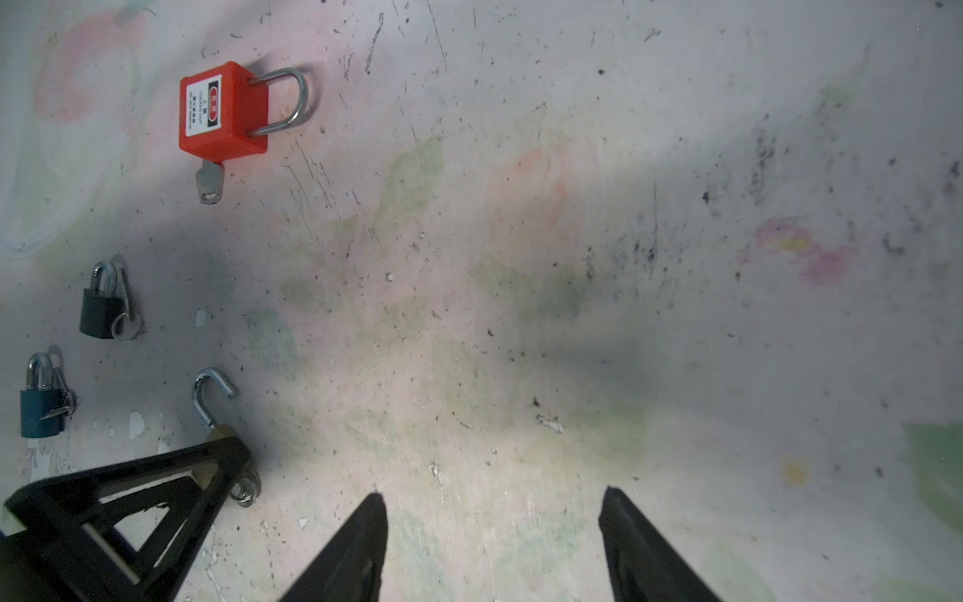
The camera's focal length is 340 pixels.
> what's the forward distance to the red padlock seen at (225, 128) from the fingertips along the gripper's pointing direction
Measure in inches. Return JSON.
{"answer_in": 5.6}
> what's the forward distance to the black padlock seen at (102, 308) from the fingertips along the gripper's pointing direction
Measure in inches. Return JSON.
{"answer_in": 6.1}
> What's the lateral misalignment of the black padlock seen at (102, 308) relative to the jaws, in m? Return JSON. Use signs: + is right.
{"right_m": -0.270}
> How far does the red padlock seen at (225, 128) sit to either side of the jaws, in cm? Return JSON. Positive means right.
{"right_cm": -13.8}
